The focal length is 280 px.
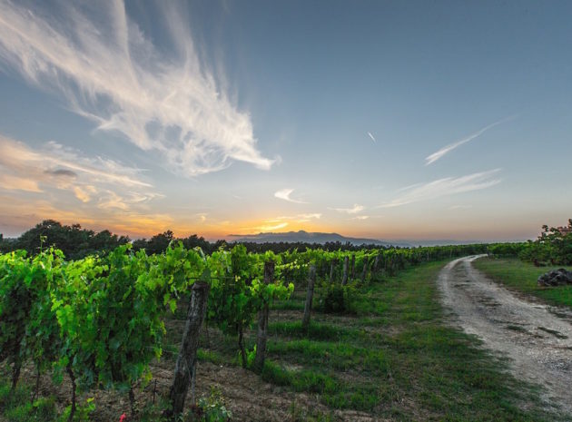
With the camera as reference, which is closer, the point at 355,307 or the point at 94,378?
the point at 94,378

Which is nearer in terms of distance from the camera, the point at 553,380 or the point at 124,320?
the point at 124,320

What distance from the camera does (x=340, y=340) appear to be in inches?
363

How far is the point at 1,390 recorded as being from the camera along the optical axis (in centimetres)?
529

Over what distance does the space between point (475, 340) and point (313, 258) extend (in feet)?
41.9

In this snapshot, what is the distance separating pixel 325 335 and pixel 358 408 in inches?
181

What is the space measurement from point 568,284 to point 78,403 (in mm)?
24424

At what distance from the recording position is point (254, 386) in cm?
588

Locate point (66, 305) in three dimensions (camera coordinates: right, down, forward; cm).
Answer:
(-336, 145, 426)

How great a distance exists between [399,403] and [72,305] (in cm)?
617

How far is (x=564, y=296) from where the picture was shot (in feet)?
48.9

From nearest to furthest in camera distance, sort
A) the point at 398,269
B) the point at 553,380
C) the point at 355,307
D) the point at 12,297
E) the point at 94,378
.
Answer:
the point at 94,378
the point at 12,297
the point at 553,380
the point at 355,307
the point at 398,269

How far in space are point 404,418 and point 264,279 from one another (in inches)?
152

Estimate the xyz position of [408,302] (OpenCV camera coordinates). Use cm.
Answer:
(661, 496, 1504)

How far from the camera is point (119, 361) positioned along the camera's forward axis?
4.52 m

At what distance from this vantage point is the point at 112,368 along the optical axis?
4.39m

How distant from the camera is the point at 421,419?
16.5 feet

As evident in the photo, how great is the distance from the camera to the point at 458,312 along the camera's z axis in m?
12.9

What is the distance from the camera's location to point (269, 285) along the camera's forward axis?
21.8 ft

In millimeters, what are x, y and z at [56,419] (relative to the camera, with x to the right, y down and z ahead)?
(-3642, 3317, 4414)

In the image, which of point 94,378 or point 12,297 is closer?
point 94,378

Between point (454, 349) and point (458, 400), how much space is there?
3135mm

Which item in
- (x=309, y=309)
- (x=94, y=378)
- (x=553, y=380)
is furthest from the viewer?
(x=309, y=309)
